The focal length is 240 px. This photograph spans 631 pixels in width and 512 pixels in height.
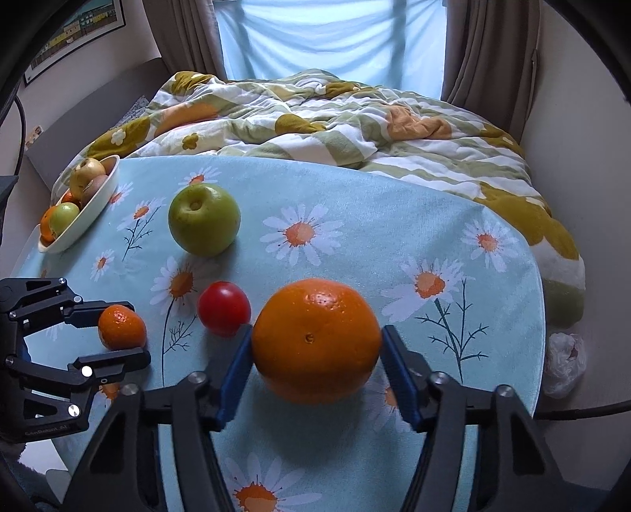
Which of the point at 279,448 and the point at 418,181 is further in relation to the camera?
the point at 418,181

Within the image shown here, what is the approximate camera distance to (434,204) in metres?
0.187

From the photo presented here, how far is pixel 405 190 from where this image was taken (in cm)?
19.8

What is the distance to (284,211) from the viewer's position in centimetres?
19.2

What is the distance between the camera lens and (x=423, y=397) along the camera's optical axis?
0.221 feet

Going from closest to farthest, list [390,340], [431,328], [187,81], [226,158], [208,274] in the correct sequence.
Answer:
[390,340]
[431,328]
[208,274]
[226,158]
[187,81]

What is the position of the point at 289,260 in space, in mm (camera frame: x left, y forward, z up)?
(18, 166, 6)

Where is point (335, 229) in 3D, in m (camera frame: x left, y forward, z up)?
(-0.015, 0.178, 0.030)

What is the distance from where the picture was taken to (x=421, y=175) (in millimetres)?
466

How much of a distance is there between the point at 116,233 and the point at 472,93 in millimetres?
1347

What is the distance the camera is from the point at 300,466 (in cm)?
9.7

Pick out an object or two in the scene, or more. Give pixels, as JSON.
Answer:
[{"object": "bowl", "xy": [101, 199]}]

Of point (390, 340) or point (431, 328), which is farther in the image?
point (431, 328)

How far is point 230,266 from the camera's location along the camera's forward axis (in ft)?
0.549

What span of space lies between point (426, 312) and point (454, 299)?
0.077ft

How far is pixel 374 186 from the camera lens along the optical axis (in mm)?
202

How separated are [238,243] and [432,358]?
0.510 ft

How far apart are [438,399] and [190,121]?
101.4cm
